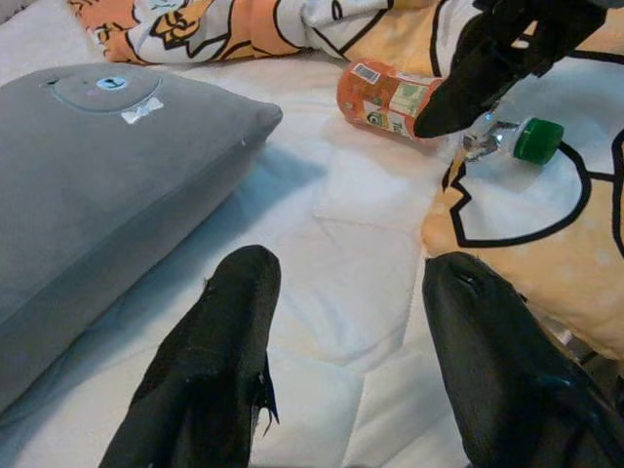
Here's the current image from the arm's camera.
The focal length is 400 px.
What distance separates the green cap from the camera? Use a full sentence.
Answer: Judging by eye, the green cap is 27.3 cm from the camera.
Please estimate how far the point at (x=412, y=236) lies from the point at (x=214, y=214). Use a full sentence.
Answer: The Euclidean distance from the point at (x=412, y=236) to the point at (x=214, y=214) measures 18.1 cm.
how far away is the point at (x=435, y=284) from the camera in this shot
Use a full sentence.
Answer: The distance between the lens and the point at (x=435, y=284) is 9.5 cm.
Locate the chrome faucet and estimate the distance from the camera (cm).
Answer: I can't find the chrome faucet in this picture.
